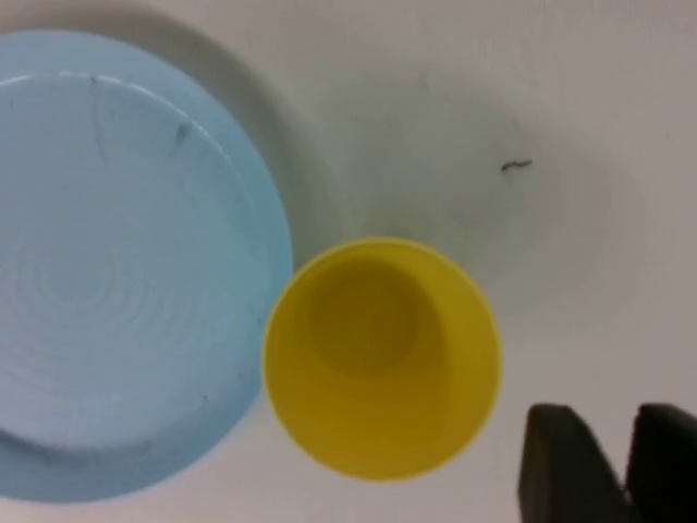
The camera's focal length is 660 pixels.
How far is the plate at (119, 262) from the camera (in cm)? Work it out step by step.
Physical size ≈ 17.3 cm
Edges: (145, 90), (145, 485)
Apparent size = 485 - 90 = 395 px
Depth = focal length · physical size / apparent size = 660 · 17.3 / 395 = 28.9 cm
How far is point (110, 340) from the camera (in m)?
0.294
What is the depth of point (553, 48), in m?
0.304
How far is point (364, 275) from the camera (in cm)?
29.4
